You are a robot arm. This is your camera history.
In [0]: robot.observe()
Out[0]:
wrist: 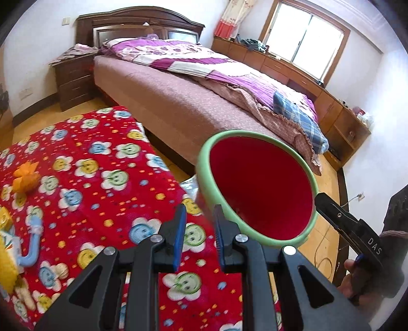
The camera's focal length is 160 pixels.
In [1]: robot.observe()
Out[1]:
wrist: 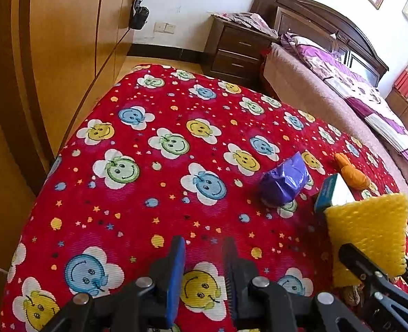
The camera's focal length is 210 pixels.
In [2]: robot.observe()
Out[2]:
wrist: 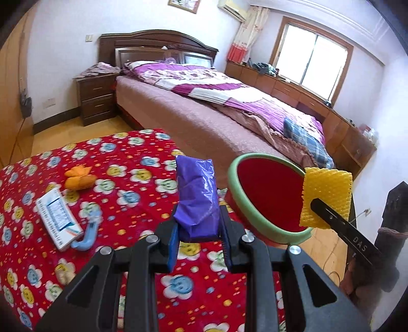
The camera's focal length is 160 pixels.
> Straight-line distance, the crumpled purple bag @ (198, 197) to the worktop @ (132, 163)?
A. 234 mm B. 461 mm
A
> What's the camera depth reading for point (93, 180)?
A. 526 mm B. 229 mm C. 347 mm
B
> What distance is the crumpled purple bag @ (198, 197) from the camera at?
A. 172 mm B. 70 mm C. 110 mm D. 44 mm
C
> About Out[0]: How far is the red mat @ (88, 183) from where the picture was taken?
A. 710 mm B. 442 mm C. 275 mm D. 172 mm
D
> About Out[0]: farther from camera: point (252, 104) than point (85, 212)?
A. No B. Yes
B
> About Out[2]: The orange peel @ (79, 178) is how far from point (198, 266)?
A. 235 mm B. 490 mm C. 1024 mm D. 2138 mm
A
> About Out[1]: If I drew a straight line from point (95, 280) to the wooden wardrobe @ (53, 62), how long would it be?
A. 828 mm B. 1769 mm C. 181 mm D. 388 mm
D
